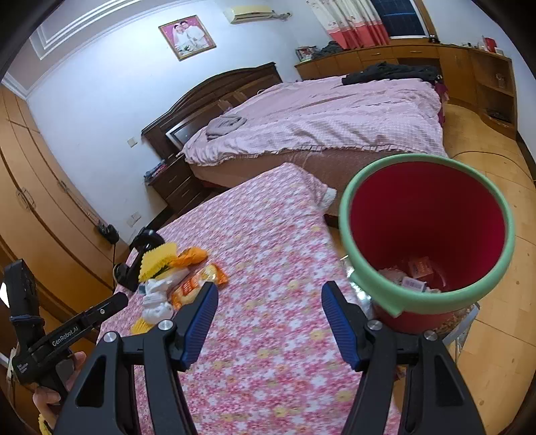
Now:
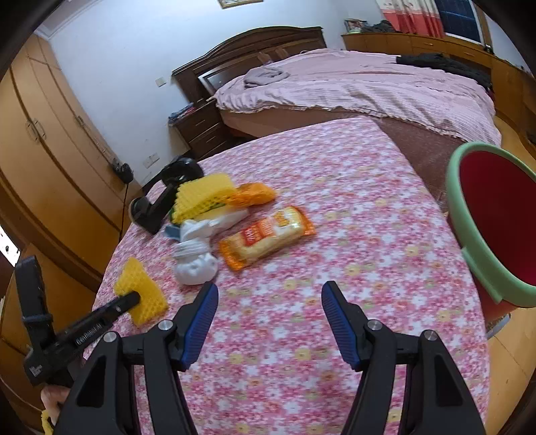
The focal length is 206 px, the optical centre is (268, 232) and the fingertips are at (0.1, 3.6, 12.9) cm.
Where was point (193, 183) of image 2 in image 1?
[151, 252]
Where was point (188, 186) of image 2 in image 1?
[148, 255]
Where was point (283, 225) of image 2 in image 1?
[204, 278]
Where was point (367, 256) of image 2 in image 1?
[260, 294]
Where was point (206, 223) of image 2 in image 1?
[164, 281]
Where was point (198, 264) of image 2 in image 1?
[160, 308]
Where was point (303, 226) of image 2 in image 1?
[217, 278]
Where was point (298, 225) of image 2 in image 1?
[213, 277]
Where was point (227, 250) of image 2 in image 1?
[176, 299]
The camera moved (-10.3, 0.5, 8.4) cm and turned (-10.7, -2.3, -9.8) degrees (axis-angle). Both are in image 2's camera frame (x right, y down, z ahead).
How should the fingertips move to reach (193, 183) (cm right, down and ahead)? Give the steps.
In image 1: (151, 252)
Lens distortion: too large to triangulate
Depth by eye ~ 27.4 cm
Right of the camera ~ -10.8 cm
Down from the camera ~ -7.0 cm
From the fingertips = (right, down, depth) - fingertips = (-10.8, -7.0, 27.4) - (0.1, 3.6, 12.9) = (-10.9, -10.6, 14.5) cm
Between the fingers? no
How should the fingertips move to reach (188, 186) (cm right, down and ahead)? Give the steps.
In image 1: (148, 255)
Lens distortion: too large to triangulate
Depth by eye ~ 27.1 cm
Right of the camera ~ -11.4 cm
Down from the camera ~ -6.5 cm
From the fingertips = (right, down, depth) - fingertips = (-11.4, -6.5, 27.1) - (0.1, 3.6, 12.9) = (-11.5, -10.1, 14.2) cm
Between the fingers? no
